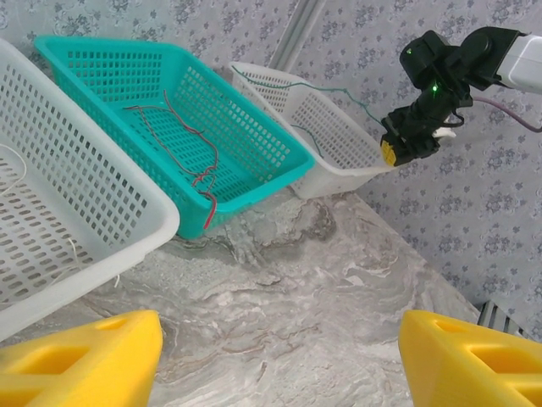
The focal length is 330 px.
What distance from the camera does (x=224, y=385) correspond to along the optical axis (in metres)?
0.33

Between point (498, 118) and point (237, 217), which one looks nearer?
point (237, 217)

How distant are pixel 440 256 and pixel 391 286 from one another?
0.24 meters

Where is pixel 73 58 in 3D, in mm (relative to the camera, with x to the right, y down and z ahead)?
(-285, -205, 464)

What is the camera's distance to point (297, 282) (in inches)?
18.69

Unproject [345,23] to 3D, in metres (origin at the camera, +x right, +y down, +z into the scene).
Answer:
(0.161, -0.410, 0.750)

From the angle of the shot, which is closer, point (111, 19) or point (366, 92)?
point (111, 19)

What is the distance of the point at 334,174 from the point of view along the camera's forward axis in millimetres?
535

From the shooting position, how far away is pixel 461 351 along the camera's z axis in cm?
6.7

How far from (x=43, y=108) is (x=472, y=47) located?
0.53 m

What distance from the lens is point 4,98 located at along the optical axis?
0.39 m

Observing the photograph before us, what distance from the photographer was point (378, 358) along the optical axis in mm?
445

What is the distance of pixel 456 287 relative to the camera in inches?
28.78

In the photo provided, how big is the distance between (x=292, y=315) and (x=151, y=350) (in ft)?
1.19

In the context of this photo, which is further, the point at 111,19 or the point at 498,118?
the point at 498,118

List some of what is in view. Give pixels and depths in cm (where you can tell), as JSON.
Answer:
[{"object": "red cable", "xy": [201, 150]}, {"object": "teal basket", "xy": [128, 47], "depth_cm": 52.5}]

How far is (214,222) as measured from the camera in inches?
17.07

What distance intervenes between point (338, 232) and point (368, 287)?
11.6cm
